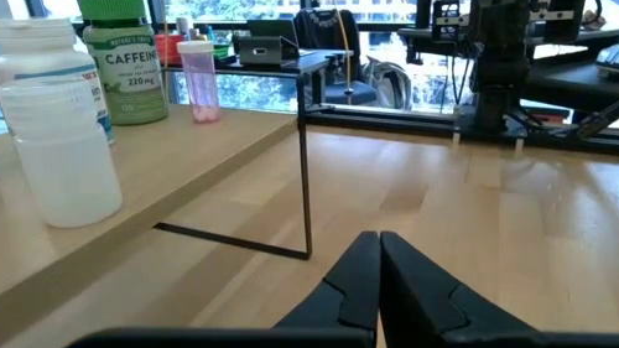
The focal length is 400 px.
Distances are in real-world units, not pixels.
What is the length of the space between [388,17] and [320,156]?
8.558 feet

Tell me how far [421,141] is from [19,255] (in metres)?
0.649

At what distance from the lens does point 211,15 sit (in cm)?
326.1

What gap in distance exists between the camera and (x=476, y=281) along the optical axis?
357 mm

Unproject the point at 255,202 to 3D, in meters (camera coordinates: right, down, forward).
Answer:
(-0.070, 0.038, 0.537)

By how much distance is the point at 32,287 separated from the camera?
16.1cm

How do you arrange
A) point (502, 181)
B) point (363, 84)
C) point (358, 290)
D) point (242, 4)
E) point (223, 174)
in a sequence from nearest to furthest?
point (358, 290), point (223, 174), point (502, 181), point (363, 84), point (242, 4)

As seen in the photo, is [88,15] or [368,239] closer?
[368,239]

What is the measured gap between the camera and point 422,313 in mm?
63

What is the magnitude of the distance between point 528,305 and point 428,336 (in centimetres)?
32.2

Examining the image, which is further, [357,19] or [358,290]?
[357,19]

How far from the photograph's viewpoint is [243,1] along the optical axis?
3.162 m

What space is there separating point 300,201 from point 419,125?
340 millimetres

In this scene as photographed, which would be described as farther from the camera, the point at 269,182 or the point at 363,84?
the point at 363,84

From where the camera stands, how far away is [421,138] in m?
0.742

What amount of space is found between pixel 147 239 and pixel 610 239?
510mm

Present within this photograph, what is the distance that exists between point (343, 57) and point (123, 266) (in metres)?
2.442

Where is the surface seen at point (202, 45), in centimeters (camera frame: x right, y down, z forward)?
(-8.0, -9.7, 31.2)

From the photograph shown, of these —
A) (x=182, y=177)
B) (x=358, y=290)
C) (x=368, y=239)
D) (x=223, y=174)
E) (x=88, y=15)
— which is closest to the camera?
(x=358, y=290)

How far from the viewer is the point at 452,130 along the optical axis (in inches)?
28.47

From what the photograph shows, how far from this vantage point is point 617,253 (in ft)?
1.239

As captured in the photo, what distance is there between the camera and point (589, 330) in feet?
0.956

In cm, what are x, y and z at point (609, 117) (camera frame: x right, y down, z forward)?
(50.0, -9.6, 62.7)
